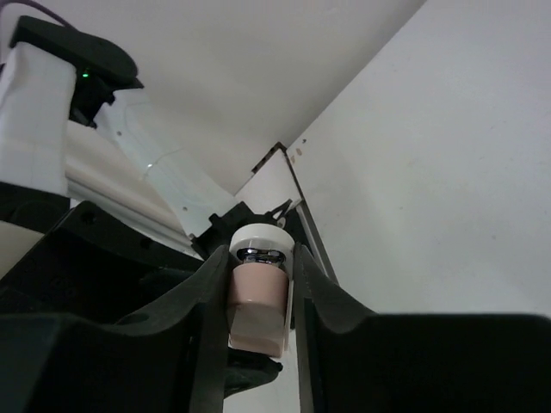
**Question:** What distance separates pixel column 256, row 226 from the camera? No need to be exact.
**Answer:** about 14 centimeters

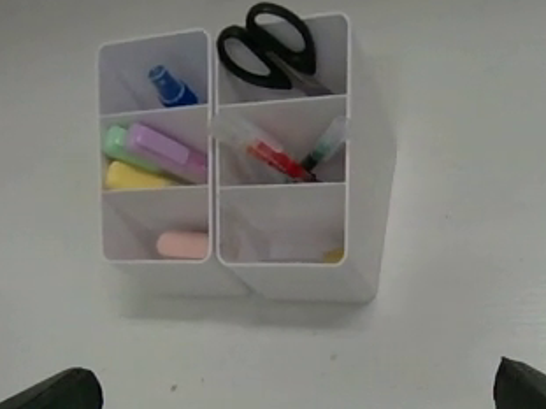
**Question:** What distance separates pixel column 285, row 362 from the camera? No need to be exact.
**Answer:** about 49 centimeters

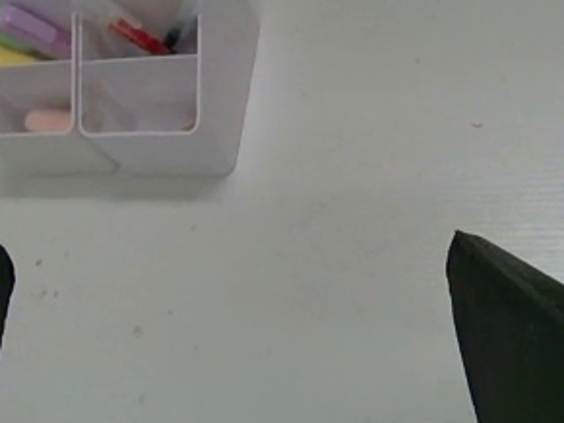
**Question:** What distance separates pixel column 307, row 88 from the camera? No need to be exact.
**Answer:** about 57 centimeters

